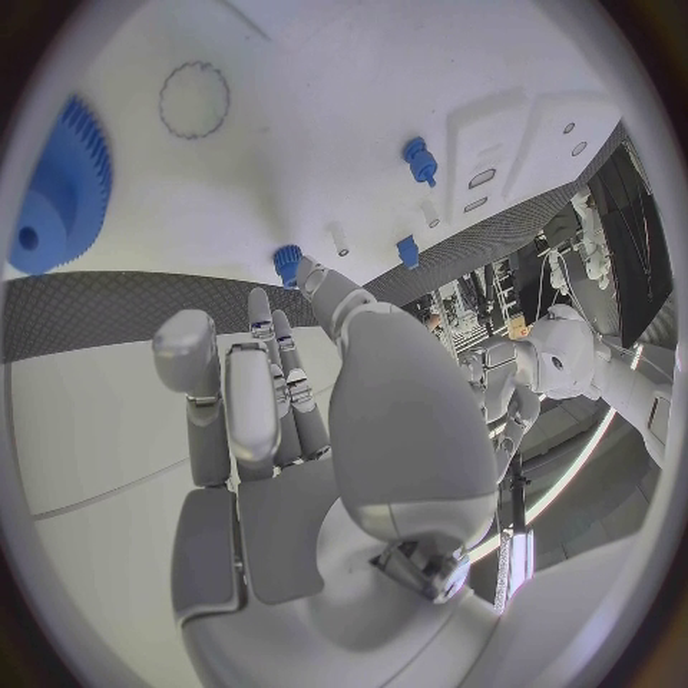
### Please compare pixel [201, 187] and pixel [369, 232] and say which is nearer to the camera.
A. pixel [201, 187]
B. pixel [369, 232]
A

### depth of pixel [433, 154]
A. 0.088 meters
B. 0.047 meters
A

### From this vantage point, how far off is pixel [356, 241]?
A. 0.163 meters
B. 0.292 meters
A

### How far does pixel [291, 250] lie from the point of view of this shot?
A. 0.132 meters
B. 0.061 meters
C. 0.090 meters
A

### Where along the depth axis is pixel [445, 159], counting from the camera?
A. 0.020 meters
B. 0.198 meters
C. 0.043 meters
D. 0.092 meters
D

